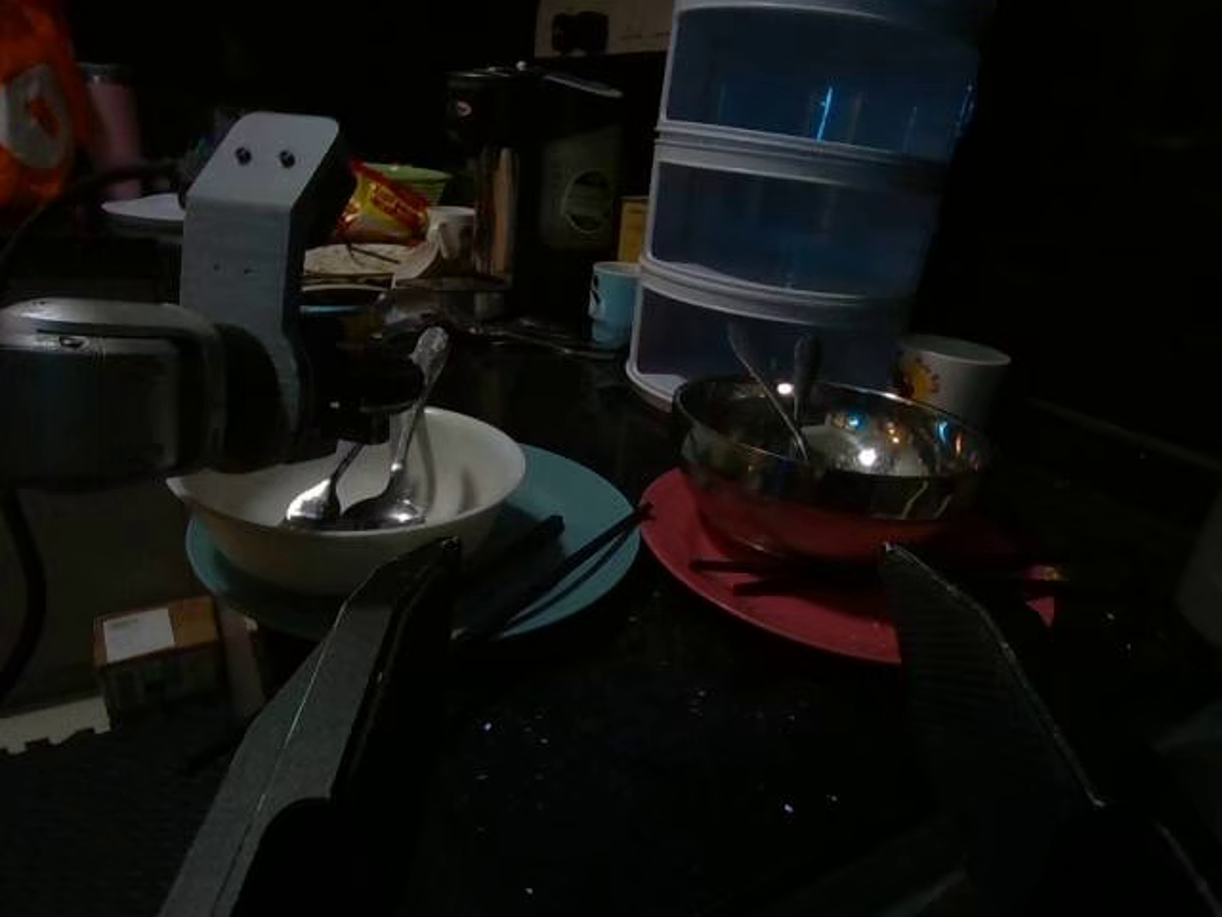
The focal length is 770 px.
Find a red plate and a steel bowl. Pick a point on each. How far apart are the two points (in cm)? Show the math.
Red plate: at (837, 619), depth ≈ 36.2 cm
Steel bowl: at (795, 511), depth ≈ 35.5 cm
Gap in the image plane ≈ 5.6 cm
Depth gap = 36.2 − 35.5 = 0.7 cm
Straight-line distance = √(gap in the image plane² + depth gap²) = √(5.6² + 0.7²) = 5.6 cm
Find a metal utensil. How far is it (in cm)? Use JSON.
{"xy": [388, 511], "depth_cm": 36.2}
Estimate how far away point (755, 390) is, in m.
0.471
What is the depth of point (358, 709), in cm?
7.1
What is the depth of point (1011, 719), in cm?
7.6
